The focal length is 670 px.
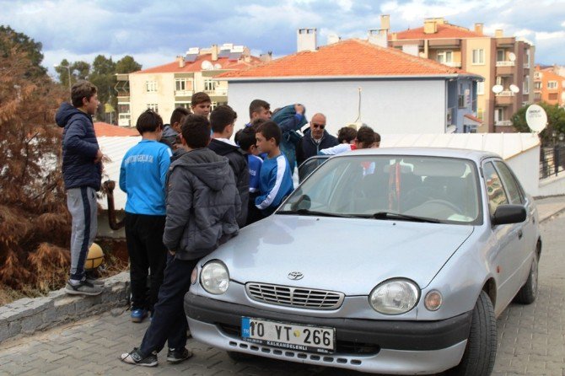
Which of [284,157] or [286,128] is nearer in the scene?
[284,157]

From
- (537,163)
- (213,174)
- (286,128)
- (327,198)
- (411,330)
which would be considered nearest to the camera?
(411,330)

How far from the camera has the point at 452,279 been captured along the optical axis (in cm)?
410

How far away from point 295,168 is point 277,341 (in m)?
3.83

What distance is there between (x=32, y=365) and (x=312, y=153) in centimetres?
454

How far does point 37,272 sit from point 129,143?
23.0 ft

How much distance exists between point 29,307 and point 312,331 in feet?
9.15

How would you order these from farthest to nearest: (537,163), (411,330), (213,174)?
1. (537,163)
2. (213,174)
3. (411,330)

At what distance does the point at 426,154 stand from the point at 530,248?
1608 millimetres

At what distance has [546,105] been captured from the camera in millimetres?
70500

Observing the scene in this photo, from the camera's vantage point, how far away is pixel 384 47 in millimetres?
46344

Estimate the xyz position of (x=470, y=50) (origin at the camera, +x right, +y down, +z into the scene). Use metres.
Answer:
(21.08, -15.49, 74.81)

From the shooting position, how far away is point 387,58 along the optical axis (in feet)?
141

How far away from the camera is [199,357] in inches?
204

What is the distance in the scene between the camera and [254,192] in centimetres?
627

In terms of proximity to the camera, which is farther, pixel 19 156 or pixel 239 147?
pixel 19 156

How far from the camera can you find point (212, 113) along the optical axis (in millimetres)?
5672

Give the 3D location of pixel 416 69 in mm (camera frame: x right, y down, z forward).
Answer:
(8137, -7213, 40531)

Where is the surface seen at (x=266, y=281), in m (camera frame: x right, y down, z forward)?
(-0.10, 0.59, 4.24)

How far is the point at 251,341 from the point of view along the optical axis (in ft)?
14.0

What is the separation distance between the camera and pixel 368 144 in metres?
7.50

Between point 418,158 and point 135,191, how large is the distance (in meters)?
2.42

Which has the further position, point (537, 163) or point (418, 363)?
point (537, 163)
